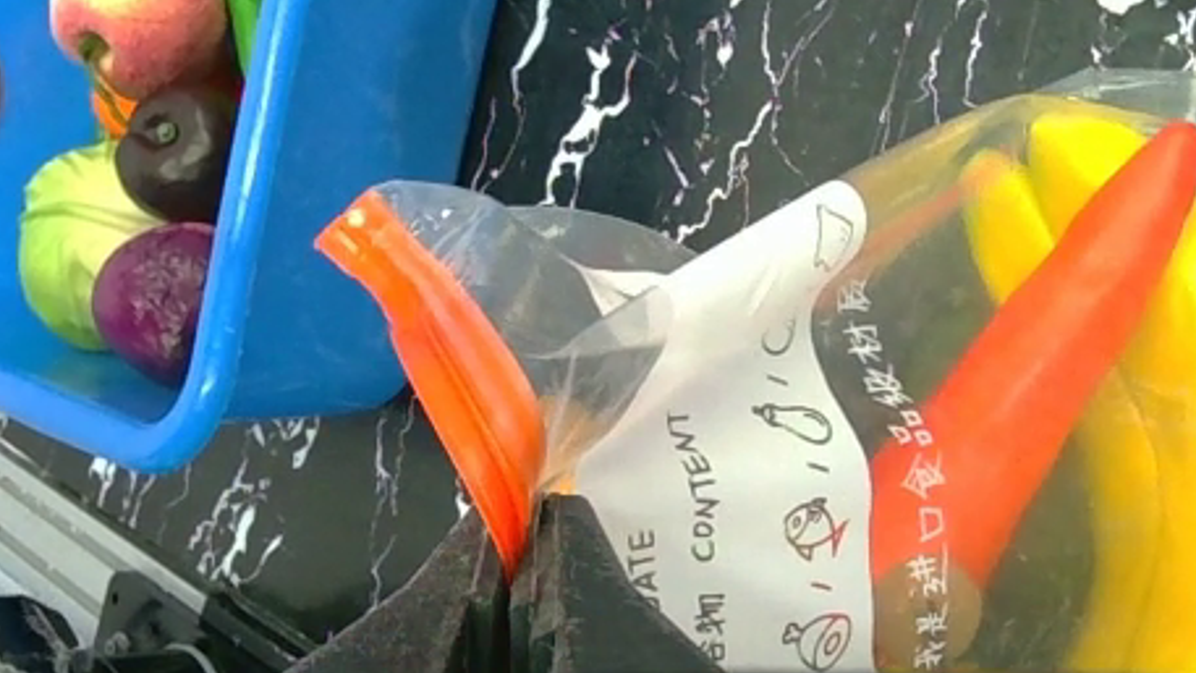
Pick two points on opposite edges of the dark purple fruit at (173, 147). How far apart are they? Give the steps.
Actual size ≈ 5.4 cm
Edges: (159, 215), (186, 90)
Apparent size = √((186 - 159)² + (215 - 90)²) = 128 px
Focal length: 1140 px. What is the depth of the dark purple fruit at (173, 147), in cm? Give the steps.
Depth = focal length × actual size / apparent size = 1140 × 5.4 / 128 = 48.1 cm
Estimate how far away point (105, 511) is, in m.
0.617
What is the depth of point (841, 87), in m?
0.383
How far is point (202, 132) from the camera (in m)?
0.468
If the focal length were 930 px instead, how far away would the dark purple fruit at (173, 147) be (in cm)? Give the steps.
Depth = focal length × actual size / apparent size = 930 × 5.4 / 128 = 39.2 cm
